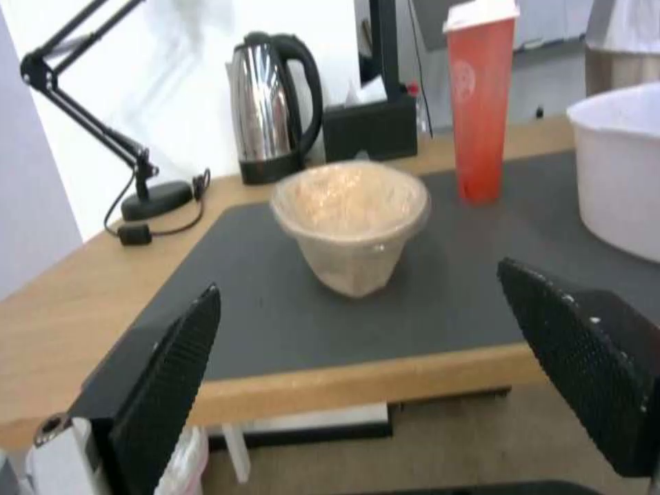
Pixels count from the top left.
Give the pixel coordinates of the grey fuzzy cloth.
I can't see the grey fuzzy cloth here.
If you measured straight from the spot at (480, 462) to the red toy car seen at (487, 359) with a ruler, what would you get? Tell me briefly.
I can't find the red toy car in this picture.
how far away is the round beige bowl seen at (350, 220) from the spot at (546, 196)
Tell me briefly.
Straight-line distance, the spot at (546, 196) to the round beige bowl seen at (350, 220): 27.1 centimeters.
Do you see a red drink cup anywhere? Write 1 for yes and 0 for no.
1
